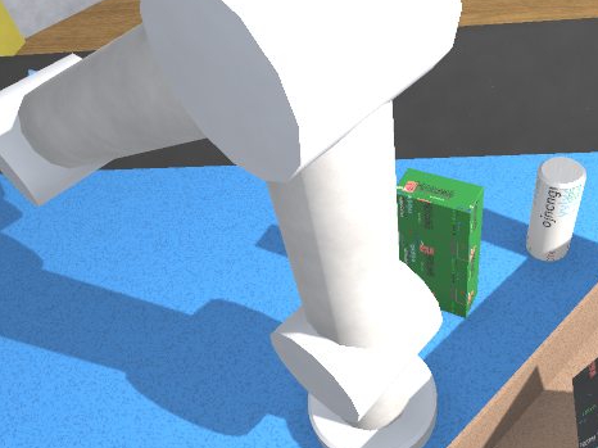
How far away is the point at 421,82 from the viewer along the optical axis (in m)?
0.908

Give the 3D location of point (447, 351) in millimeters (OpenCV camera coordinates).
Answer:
(171, 147, 624)

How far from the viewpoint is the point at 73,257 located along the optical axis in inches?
33.75

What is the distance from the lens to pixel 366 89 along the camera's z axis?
24.8 cm

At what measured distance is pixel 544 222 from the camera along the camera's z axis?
24.92 inches

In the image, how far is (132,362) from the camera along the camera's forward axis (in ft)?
2.317

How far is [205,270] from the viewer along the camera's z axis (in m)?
0.788

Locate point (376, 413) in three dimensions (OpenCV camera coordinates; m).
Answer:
(0.074, 0.181, 0.520)

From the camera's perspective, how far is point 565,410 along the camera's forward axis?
0.545 metres

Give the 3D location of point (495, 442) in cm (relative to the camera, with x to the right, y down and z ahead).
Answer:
(19.6, 21.8, 53.1)

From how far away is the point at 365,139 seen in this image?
0.939 ft

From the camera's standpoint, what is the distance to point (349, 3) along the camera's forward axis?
23.0cm
